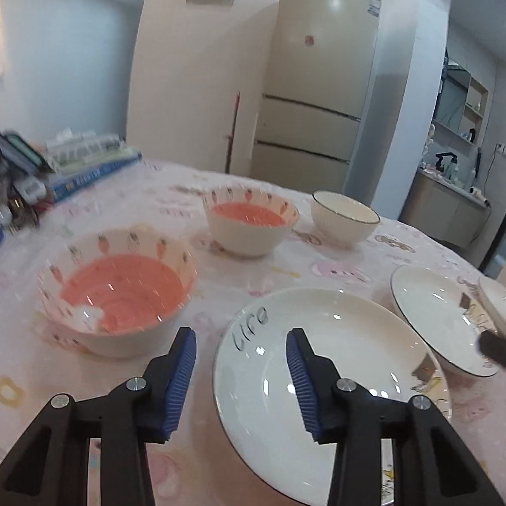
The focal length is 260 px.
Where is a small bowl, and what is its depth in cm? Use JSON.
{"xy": [244, 238], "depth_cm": 29.1}
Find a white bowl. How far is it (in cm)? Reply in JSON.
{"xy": [150, 335], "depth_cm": 15.5}
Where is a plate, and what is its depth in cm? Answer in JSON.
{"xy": [373, 348], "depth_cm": 23.0}
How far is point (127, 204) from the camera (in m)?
0.396
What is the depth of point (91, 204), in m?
0.372
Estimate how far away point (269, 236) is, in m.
0.288
